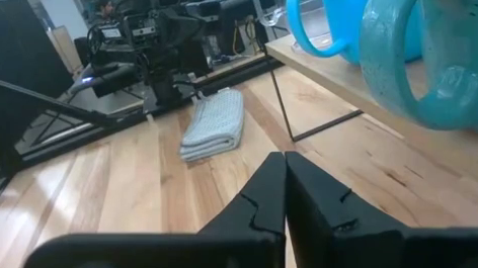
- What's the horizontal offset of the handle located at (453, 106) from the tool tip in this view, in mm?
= right: 67
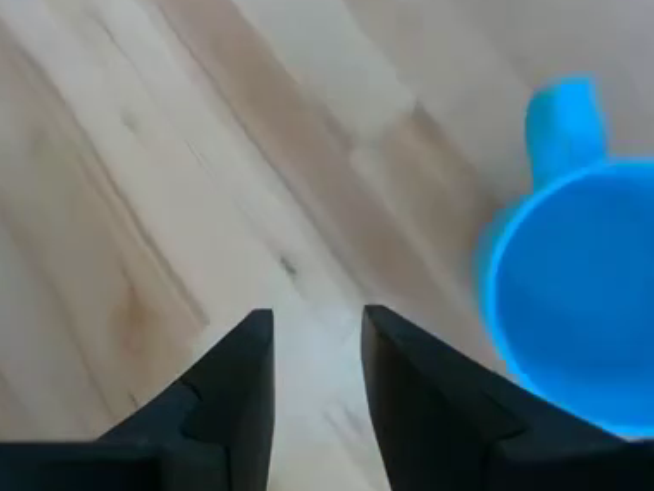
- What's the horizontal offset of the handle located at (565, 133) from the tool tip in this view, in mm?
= right: 90
